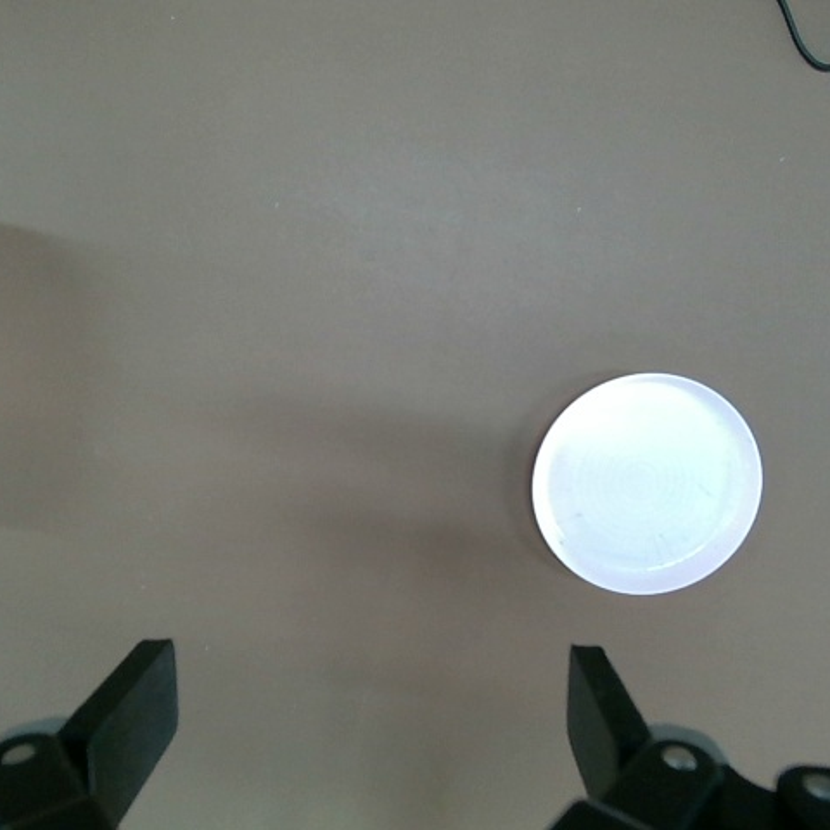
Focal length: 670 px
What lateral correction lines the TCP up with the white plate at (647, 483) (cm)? About 20.2 cm to the right.
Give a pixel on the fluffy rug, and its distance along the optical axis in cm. I can't tell, because I don't see any fluffy rug.
